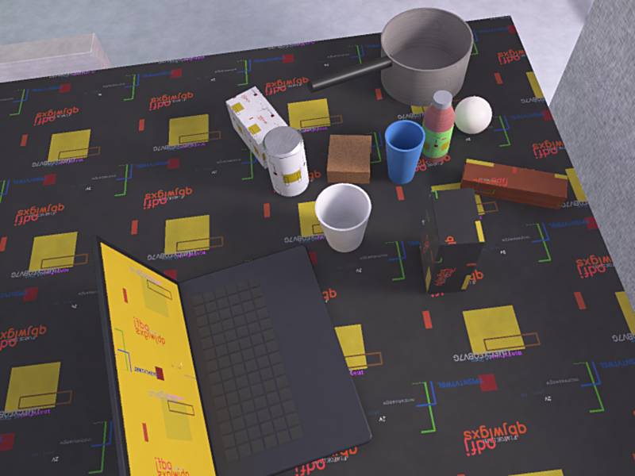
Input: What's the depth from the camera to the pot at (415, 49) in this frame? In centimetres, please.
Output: 112.9
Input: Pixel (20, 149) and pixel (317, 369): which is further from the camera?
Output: pixel (20, 149)
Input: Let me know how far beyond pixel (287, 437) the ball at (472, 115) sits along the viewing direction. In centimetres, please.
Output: 19.8
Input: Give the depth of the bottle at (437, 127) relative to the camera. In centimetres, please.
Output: 90.8
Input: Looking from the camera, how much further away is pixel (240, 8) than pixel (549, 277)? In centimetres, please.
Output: 138.3
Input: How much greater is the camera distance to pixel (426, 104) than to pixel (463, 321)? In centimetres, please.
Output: 20.8
